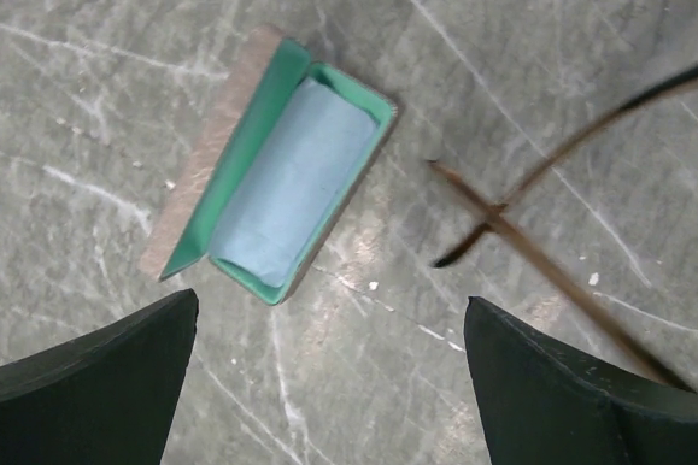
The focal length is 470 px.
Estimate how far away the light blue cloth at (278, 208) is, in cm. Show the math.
Real size ~ 13.7 cm
Edges: (243, 268), (344, 101)
Size in pixels = sqrt((344 - 243)**2 + (268 - 101)**2) = 195 px
Distance from the camera = focal length * real size / size in pixels = 470 * 13.7 / 195 = 33.0 cm
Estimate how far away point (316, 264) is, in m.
0.339
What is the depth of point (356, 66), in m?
0.312
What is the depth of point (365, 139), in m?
0.310
